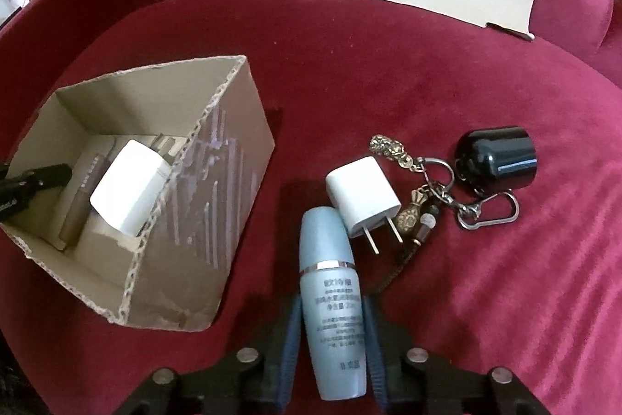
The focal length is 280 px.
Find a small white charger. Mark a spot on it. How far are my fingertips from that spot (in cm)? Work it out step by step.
Where the fingertips would meet: pixel (336, 306), depth ≈ 12.9 cm
Small white charger: pixel (359, 190), depth ≈ 13.1 cm
Forward = object depth − fingertip depth = 13.1 − 12.9 = 0.2 cm
Right of the fingertips ≈ 1.1 cm
Down from the fingertips ≈ -5.4 cm
Straight-line distance = √(forward² + right² + down²) = √(0.2² + 1.1² + (-5.4)²) = 5.5 cm
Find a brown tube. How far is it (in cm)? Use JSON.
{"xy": [101, 165], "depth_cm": 16.0}
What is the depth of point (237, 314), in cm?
13.6
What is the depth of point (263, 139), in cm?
14.9
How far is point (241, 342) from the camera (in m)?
0.132
